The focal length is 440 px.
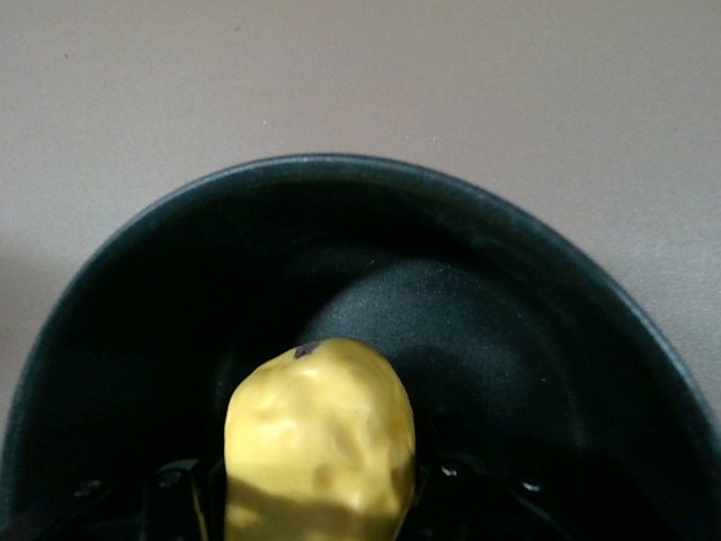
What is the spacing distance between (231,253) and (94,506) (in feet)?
0.249

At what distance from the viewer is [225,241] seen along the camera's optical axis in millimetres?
132

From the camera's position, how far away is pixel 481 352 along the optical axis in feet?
0.531

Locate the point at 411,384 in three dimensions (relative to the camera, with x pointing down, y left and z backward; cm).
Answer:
(4.3, -1.9, -16.8)

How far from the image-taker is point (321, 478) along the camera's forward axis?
0.116 m

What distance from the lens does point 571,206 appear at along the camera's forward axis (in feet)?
0.529

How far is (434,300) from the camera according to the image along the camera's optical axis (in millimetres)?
168

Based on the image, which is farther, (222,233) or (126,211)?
(126,211)

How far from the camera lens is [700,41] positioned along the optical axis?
15.4 cm

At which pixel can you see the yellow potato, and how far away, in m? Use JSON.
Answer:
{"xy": [319, 433], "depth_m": 0.119}

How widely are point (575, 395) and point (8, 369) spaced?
0.276 m

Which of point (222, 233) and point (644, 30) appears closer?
point (222, 233)

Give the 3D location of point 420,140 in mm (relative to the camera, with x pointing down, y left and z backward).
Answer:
(-54, -24, -179)

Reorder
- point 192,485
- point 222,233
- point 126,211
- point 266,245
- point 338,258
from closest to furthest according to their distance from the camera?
1. point 192,485
2. point 222,233
3. point 266,245
4. point 338,258
5. point 126,211

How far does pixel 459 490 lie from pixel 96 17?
0.929ft

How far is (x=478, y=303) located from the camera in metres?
0.163

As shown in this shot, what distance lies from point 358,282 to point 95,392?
0.316 feet

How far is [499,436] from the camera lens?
159mm
